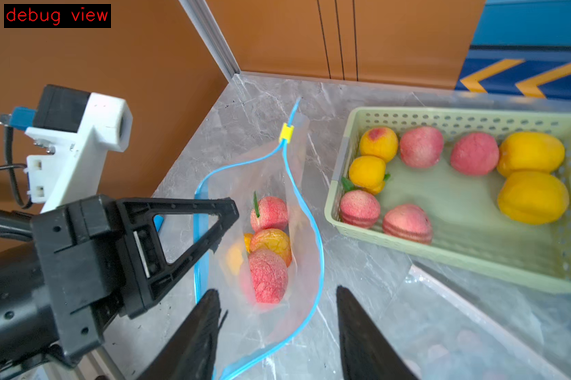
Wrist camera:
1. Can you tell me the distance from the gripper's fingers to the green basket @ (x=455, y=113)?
about 39.9 cm
